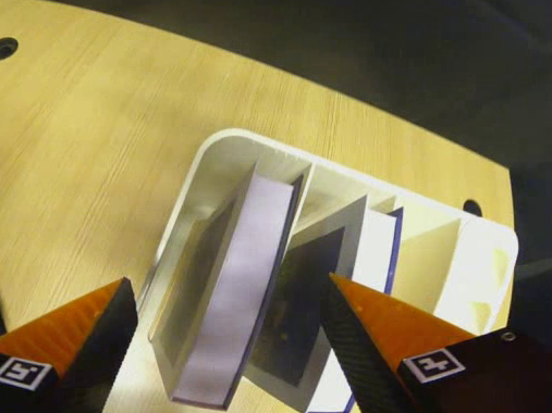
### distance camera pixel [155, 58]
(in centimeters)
45.5

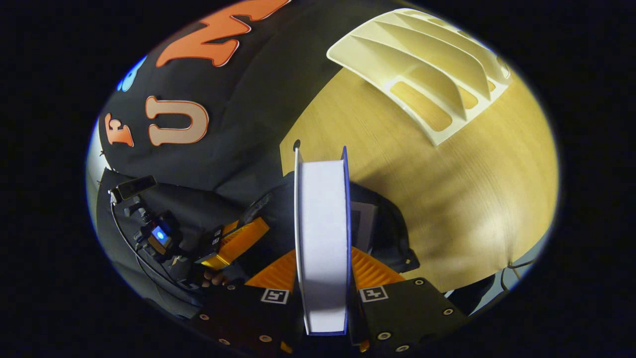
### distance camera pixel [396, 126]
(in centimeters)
29.0

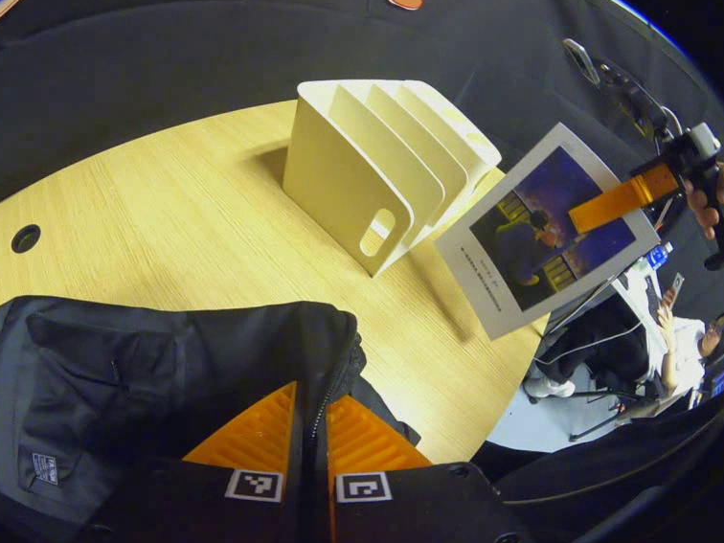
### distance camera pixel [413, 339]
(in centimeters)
39.6

